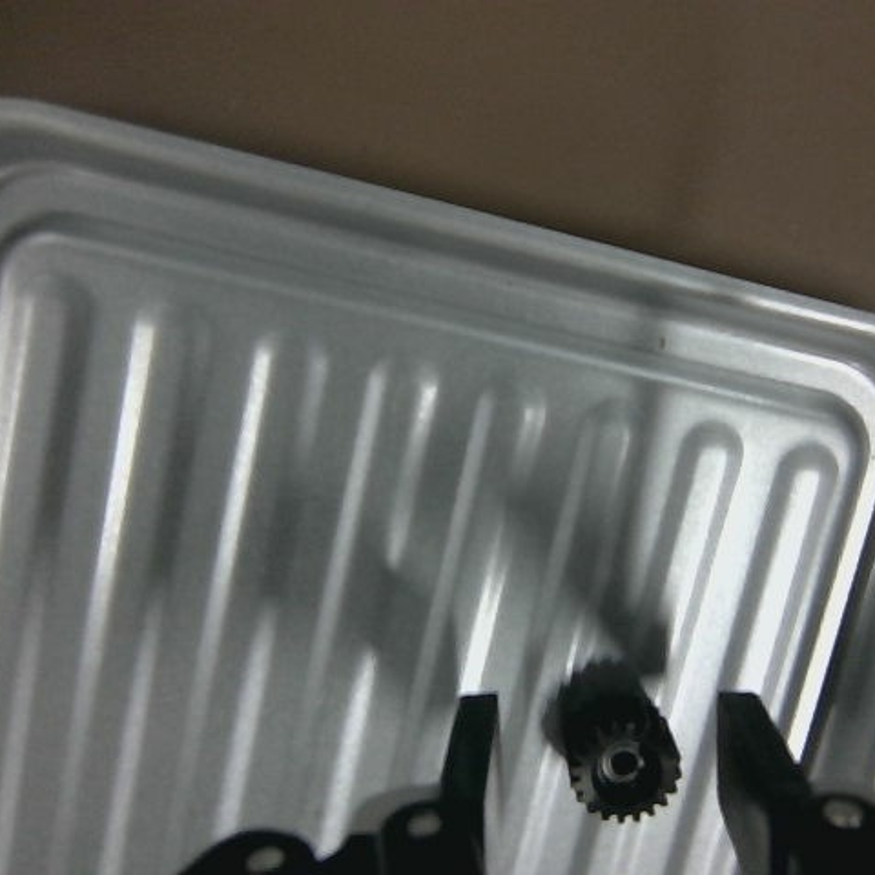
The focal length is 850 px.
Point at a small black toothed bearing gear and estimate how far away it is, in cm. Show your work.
Location: (617, 737)
Edges: (584, 667), (643, 814)
Apparent size = √((643 - 584)² + (814 - 667)²) = 158 px
True size ≈ 2.9 cm
Depth = focal length · true size / apparent size = 850 · 2.9 / 158 = 15.6 cm
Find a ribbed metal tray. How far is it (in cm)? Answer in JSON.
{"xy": [332, 456], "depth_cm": 15.6}
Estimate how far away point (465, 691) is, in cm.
16.7
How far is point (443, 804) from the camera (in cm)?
11.7
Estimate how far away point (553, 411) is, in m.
0.160
